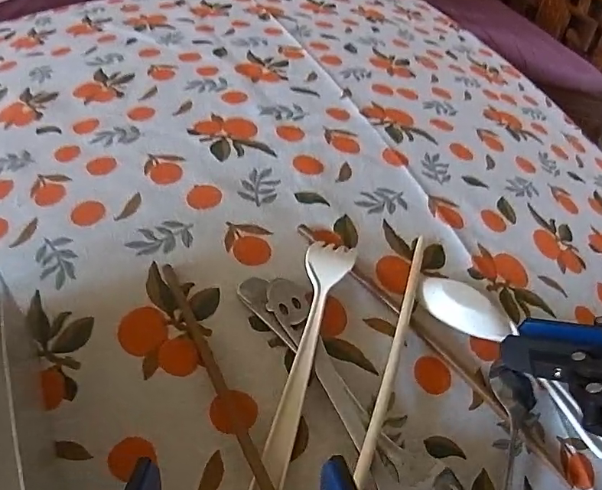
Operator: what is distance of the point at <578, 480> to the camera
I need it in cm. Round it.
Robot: about 20 cm
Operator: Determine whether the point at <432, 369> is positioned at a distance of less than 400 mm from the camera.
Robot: yep
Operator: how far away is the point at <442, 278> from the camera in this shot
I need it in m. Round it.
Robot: about 0.27 m
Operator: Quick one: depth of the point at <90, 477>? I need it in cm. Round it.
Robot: about 16 cm
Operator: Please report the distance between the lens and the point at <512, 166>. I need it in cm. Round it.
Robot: about 37 cm
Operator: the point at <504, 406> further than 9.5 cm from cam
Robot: yep
